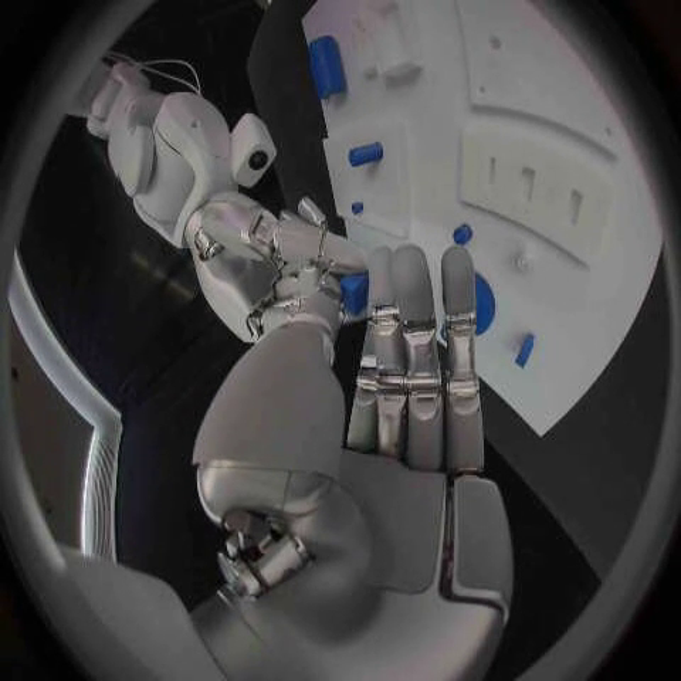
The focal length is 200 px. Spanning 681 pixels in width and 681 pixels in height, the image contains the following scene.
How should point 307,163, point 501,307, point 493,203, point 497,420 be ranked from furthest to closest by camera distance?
1. point 307,163
2. point 497,420
3. point 501,307
4. point 493,203

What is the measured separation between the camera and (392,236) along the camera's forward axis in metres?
0.23

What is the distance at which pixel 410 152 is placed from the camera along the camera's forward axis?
0.15 metres

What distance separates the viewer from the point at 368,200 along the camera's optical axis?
226mm

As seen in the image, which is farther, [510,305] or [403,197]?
[403,197]

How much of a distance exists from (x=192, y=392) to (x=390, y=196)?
1.37m

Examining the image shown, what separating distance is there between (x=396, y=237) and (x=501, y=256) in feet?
0.42

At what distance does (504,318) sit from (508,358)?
3.7 centimetres

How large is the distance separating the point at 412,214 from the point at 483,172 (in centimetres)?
9.3

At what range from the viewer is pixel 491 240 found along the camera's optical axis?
0.423ft

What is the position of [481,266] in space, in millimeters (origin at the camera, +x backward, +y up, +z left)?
(-149, 53, -129)

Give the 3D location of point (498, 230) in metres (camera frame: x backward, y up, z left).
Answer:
(-0.119, 0.070, -0.127)

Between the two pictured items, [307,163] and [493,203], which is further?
[307,163]

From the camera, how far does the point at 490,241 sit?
0.13 meters

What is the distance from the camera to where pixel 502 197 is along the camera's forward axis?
103mm

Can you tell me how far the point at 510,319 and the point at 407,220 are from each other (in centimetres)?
13.7

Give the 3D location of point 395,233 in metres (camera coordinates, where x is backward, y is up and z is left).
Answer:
(-0.221, 0.103, -0.063)

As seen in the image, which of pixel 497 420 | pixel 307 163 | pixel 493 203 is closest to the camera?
pixel 493 203

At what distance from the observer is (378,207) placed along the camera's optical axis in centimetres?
22.0

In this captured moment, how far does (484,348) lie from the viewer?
0.599 ft

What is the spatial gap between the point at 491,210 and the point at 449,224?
0.05 m

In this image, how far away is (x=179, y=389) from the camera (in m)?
1.06
